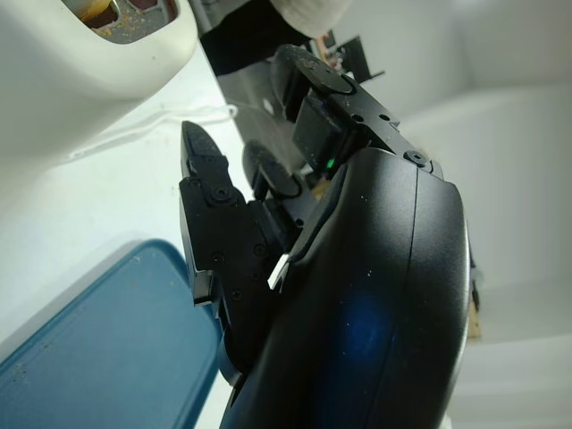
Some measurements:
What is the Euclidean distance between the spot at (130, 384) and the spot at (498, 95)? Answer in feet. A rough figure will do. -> 12 ft.
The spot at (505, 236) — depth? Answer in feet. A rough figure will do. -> 9 ft.
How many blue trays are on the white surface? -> There is one blue tray on the white surface.
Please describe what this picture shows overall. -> A black robotic gripper reaches across the view above a white tabletop. A flat blue item lies on the table, and part of a white appliance with crumbs around its opening shows in the upper left corner. The background has pale walls and some blurry objects.
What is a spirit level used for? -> A spirit level is used to check whether a surface is perfectly horizontal or vertical.
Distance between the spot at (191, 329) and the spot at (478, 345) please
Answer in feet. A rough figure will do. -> 12 ft.
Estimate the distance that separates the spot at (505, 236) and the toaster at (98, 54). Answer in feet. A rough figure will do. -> 12 ft.
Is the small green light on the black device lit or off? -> It is lit.
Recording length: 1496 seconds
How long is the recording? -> 1496 seconds
